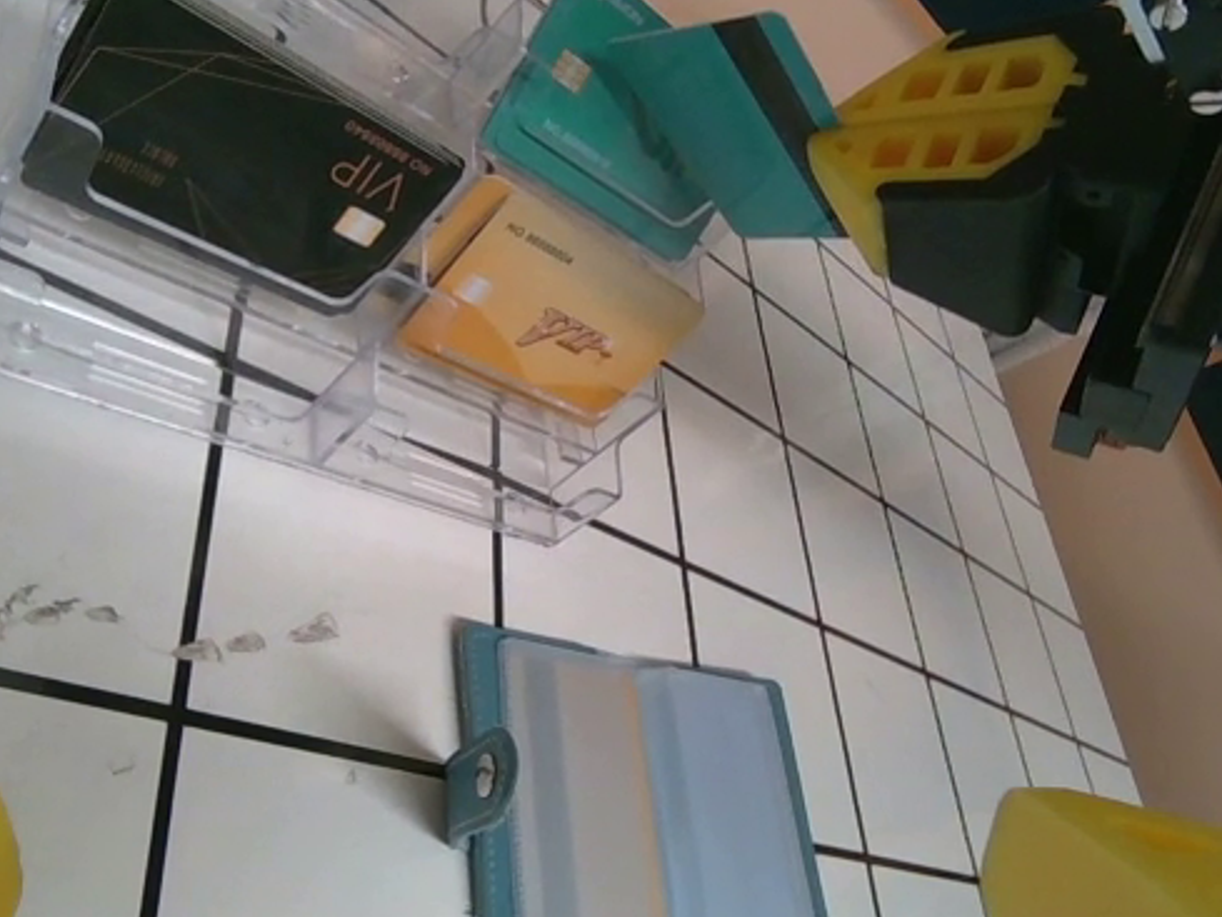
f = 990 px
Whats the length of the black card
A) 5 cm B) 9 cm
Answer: B)
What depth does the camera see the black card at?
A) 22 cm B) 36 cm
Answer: A)
